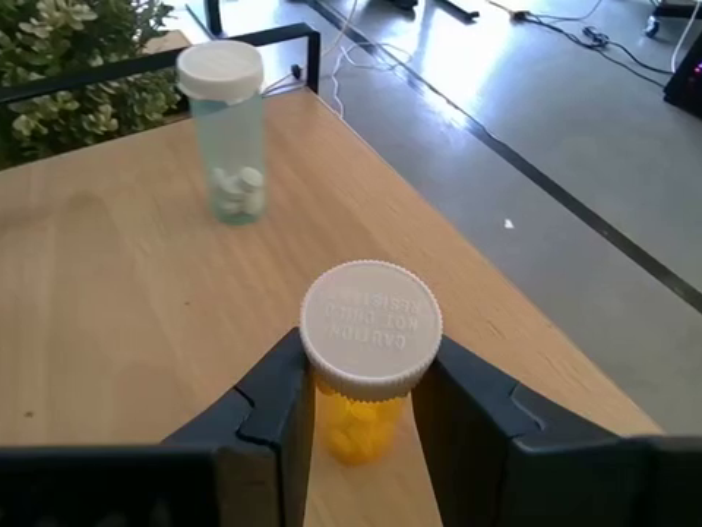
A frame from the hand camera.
Q: What width must the gripper clear to close on the white cap near 372,314, in centimetres? Reply in plain English.
A: The physical width of the white cap near 372,314 comes out to 2.5 centimetres.
Q: What's the depth to the white cap near 372,314, in centimetres? Reply in plain English.
A: The distance from the camera to the white cap near 372,314 is 8.8 centimetres.
